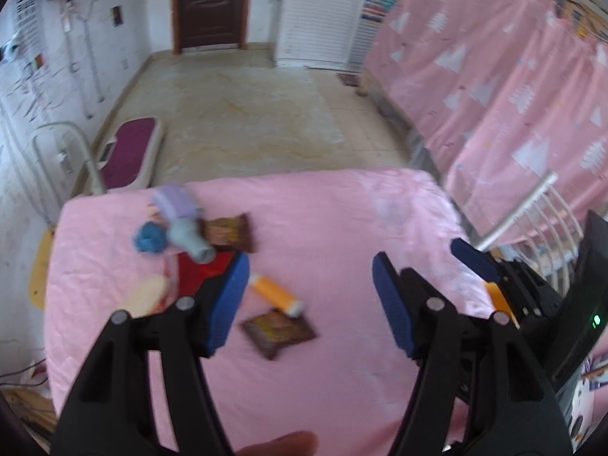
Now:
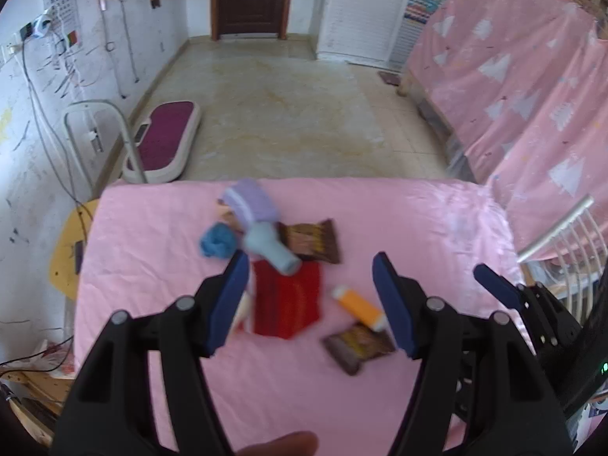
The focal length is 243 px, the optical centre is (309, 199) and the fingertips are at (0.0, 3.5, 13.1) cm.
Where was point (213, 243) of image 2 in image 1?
[144, 239]
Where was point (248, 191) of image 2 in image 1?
[172, 192]
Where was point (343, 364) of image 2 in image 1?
[262, 349]
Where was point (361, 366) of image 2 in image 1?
[278, 351]
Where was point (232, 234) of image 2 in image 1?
[160, 230]
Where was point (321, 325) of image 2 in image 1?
[239, 311]
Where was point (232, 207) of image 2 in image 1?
[157, 206]
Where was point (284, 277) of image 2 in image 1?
[199, 266]
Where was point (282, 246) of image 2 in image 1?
[200, 238]
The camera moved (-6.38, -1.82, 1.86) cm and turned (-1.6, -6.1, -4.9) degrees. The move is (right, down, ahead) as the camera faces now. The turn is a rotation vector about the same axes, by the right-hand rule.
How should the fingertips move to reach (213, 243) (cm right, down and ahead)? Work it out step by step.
In image 1: (144, 239)
Lens distortion: too large to triangulate
Depth by eye: about 20.1 cm
Right of the camera: about -8.6 cm
Down from the camera: about 3.9 cm
Offset = (right, down, depth) - fingertips = (-8.6, 3.9, 20.1) - (0.0, 3.5, 13.1) = (-8.6, 0.4, 7.0) cm
Would closing now pinch that exact spot? no
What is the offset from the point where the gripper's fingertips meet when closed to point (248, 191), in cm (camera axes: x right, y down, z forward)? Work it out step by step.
In image 1: (172, 192)
Lens distortion: too large to triangulate
Depth by eye: about 22.4 cm
Right of the camera: about -5.8 cm
Down from the camera: about -0.7 cm
Offset = (right, down, depth) - fingertips = (-5.8, -0.7, 22.4) - (0.0, 3.5, 13.1) = (-5.8, -4.2, 9.3) cm
Would closing now pinch that exact spot? no
